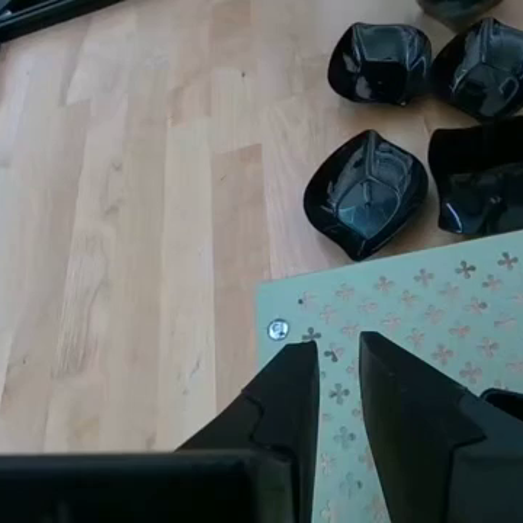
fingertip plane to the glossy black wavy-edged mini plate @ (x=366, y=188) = 24.3cm.
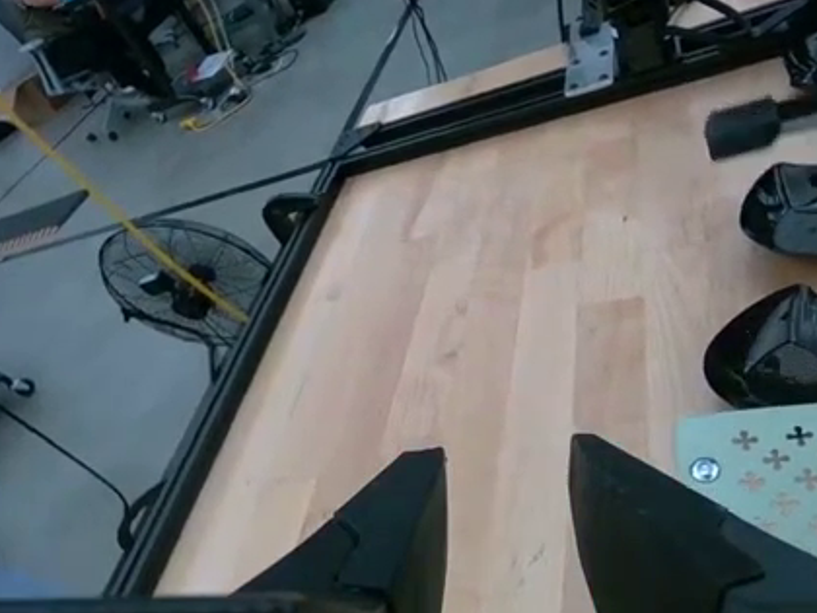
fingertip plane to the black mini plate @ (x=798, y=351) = 22.7cm.
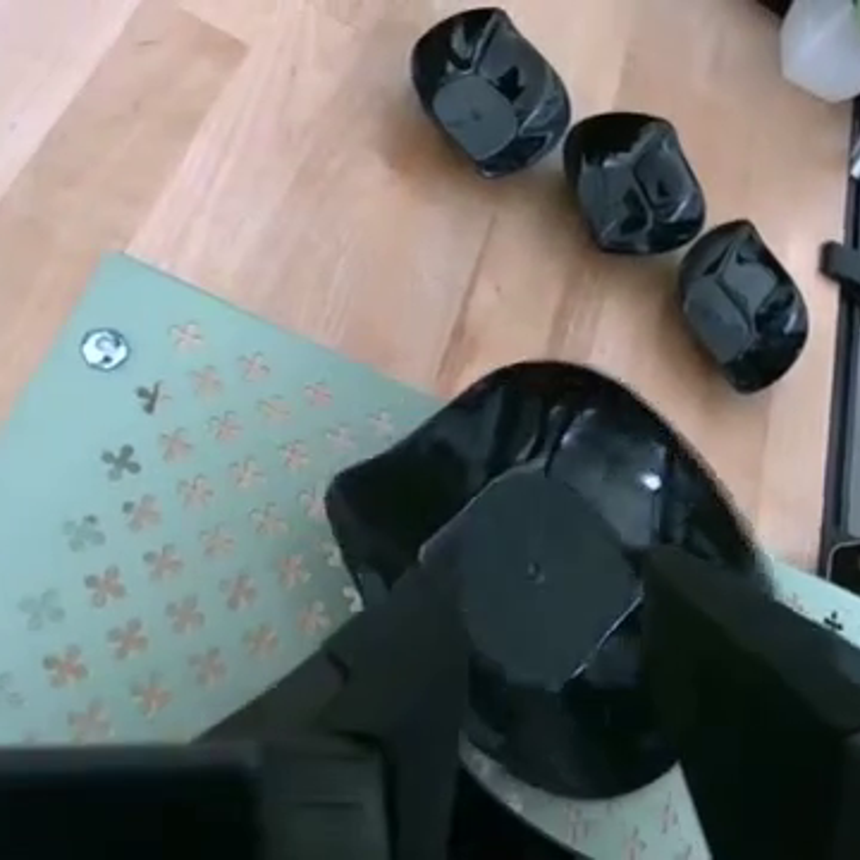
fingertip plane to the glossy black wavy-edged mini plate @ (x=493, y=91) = 32.7cm.
